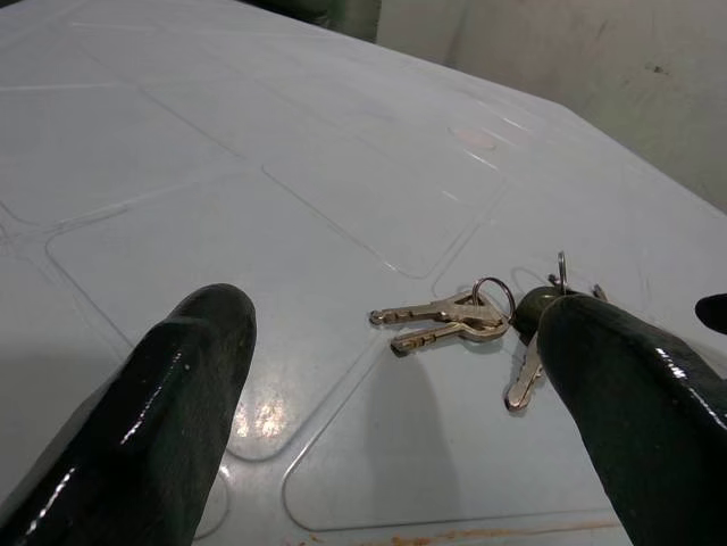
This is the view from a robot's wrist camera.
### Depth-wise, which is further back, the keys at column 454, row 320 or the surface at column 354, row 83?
the surface at column 354, row 83

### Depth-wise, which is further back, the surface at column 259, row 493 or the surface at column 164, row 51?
the surface at column 164, row 51

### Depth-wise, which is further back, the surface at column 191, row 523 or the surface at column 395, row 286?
the surface at column 395, row 286

